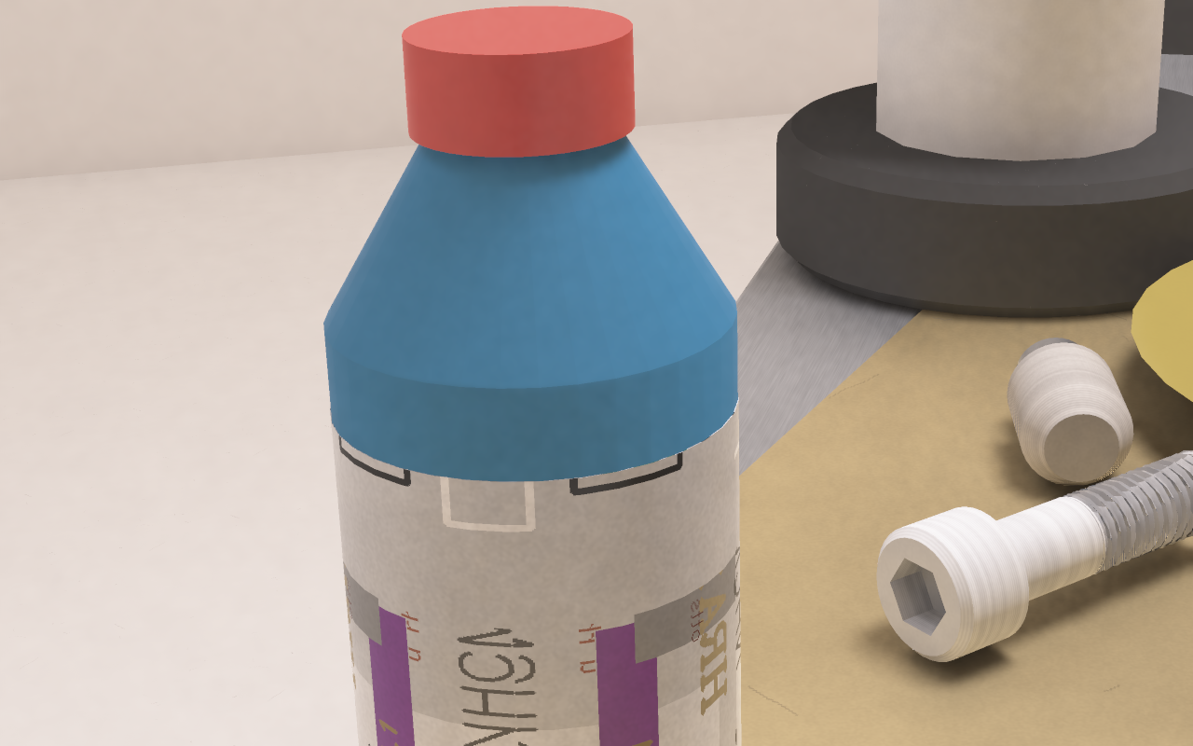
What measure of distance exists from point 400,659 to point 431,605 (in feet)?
0.039

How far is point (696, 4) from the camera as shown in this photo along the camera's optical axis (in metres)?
3.184

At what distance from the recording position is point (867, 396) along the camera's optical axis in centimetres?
48.5

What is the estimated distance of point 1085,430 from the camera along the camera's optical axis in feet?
1.387

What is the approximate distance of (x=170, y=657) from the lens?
1691 millimetres

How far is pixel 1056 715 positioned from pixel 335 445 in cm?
14.1

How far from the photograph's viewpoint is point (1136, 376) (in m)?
0.491

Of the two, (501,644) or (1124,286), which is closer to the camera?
(501,644)

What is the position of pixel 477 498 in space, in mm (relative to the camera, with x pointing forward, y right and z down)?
(263, -15, 16)

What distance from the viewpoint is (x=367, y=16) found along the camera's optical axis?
3.086m

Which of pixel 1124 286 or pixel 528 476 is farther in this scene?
pixel 1124 286

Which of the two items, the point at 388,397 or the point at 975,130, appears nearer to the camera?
the point at 388,397

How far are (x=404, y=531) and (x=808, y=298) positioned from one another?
29.6 cm

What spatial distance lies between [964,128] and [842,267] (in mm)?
48

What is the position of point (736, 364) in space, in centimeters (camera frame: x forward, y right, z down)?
(28.2, 1.9, -0.1)

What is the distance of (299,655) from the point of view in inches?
66.48

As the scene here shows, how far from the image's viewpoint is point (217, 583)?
181.4cm
